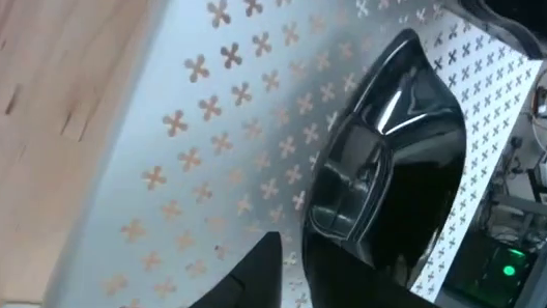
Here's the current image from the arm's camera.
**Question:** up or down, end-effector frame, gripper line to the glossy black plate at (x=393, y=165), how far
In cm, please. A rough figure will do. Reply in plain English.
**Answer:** Viewed through the wrist-mounted camera, the glossy black plate at (x=393, y=165) is displaced vertically from the gripper's boresight by 2 centimetres up.

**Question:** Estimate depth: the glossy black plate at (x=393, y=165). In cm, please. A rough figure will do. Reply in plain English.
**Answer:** The camera depth at the glossy black plate at (x=393, y=165) is 13 centimetres.

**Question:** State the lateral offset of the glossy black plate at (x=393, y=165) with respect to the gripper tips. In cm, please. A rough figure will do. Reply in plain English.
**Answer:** The horizontal offset in the image from the tool tip to the glossy black plate at (x=393, y=165) is 4 centimetres to the right.

